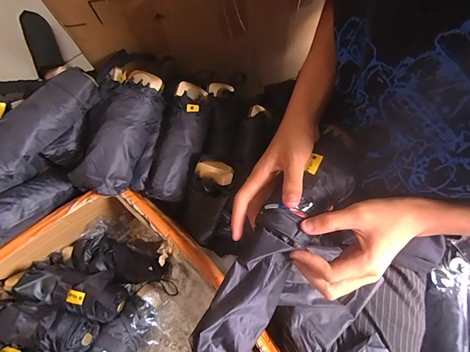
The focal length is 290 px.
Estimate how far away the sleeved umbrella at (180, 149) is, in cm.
40.6
